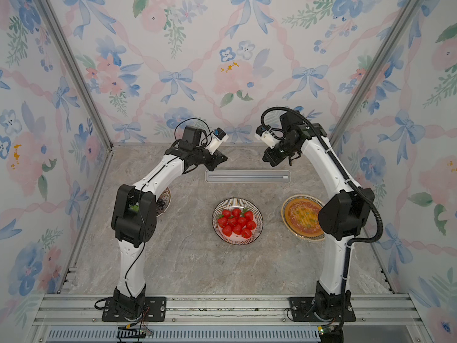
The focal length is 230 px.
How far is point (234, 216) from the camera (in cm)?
94.0
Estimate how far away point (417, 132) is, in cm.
76.5
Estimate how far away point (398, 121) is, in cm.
83.6
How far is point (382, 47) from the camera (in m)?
0.87
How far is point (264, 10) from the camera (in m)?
0.80
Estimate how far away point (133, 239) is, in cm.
55.4
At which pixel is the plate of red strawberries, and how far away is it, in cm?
(235, 221), 92.5 cm
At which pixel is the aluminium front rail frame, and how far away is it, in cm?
(395, 310), 77.6 cm
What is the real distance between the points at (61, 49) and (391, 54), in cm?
122.7
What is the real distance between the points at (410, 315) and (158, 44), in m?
1.28
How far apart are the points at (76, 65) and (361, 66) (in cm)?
114.7
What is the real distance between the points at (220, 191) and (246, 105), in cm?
42.2
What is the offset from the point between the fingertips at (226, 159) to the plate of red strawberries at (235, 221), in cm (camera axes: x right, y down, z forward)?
3.9, 24.7, 0.7
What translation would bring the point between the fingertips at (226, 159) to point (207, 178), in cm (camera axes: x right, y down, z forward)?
-7.5, 7.7, 4.7
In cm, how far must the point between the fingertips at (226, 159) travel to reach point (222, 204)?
19.6
